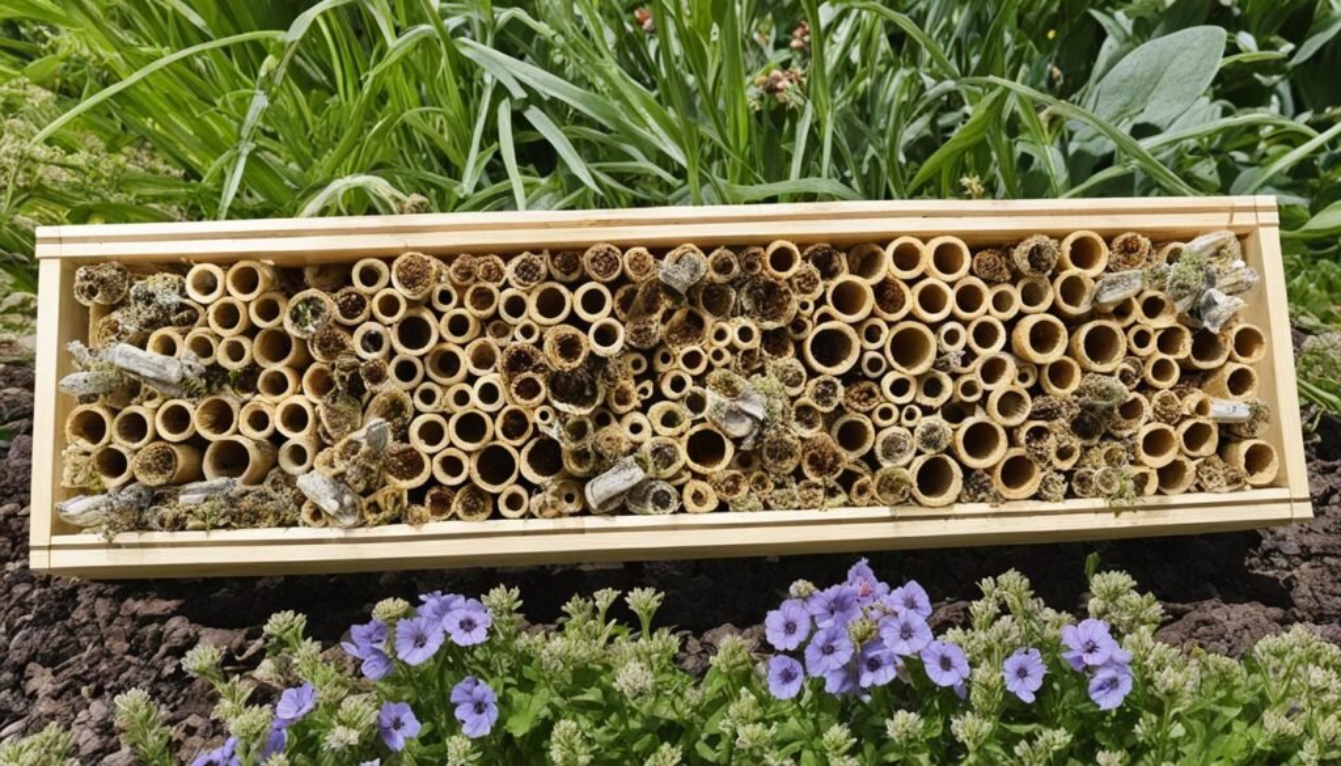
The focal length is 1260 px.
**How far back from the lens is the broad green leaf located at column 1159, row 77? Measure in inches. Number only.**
24.1

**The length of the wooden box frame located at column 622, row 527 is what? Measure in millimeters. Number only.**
535

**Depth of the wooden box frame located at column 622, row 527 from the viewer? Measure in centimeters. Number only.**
53.4

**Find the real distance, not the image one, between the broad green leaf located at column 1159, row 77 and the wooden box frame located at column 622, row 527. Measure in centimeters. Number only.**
34.2

